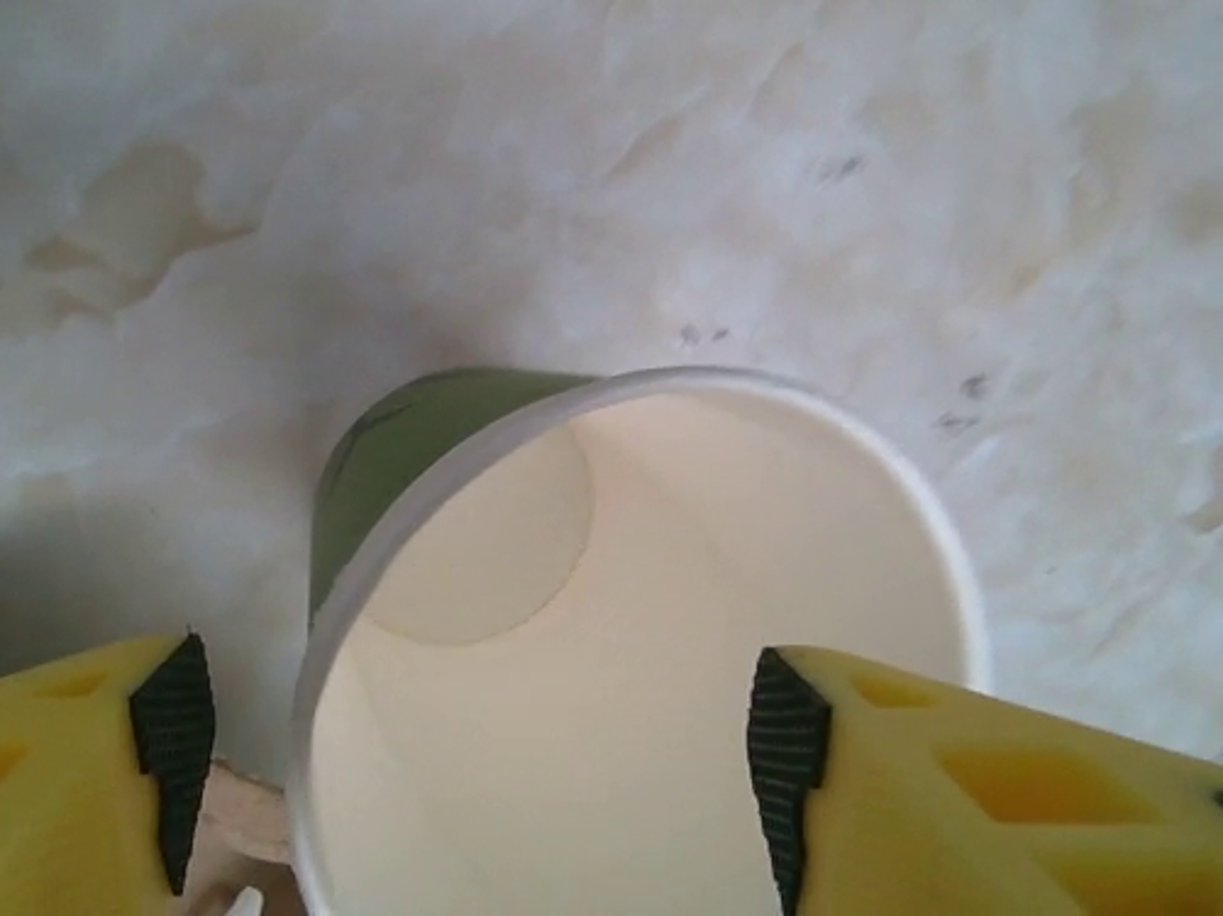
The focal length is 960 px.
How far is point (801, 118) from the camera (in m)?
0.23
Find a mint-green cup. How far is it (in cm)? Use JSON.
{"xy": [557, 560], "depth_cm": 22.4}
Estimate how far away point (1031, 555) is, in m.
0.26
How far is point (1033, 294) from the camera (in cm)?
25.0
